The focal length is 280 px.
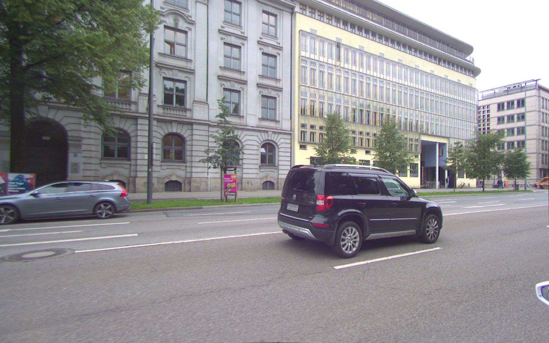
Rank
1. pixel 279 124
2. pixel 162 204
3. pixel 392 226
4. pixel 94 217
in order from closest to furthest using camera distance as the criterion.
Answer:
1. pixel 392 226
2. pixel 94 217
3. pixel 162 204
4. pixel 279 124

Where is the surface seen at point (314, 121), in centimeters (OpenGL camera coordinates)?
(427, 563, -3138)

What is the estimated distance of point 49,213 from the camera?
9862mm

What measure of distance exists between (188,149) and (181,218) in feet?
52.1

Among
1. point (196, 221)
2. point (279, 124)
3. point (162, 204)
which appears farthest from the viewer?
point (279, 124)

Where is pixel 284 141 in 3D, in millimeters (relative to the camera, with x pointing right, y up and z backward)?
(846, 3266, -29367)

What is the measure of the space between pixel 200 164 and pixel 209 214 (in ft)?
47.4

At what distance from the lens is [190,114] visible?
24.4 m

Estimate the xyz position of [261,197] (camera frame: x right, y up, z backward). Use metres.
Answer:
(-0.27, -0.42, -5.02)

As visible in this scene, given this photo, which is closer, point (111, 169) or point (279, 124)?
point (111, 169)

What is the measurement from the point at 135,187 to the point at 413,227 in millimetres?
10061

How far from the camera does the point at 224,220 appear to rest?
893 centimetres

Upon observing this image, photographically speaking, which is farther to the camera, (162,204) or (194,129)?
(194,129)

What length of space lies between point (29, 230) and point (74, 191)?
3186mm

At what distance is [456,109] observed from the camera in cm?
4674

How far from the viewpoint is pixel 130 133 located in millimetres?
22054

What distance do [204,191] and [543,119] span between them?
81.3 meters

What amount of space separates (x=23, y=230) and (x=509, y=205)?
18.8 meters

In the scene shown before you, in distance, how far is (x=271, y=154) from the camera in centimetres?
2918

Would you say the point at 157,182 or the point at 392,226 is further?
the point at 157,182

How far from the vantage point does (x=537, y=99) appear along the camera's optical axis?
6322cm

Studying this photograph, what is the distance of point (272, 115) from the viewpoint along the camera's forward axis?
29.1 metres

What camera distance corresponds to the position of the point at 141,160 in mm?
22156
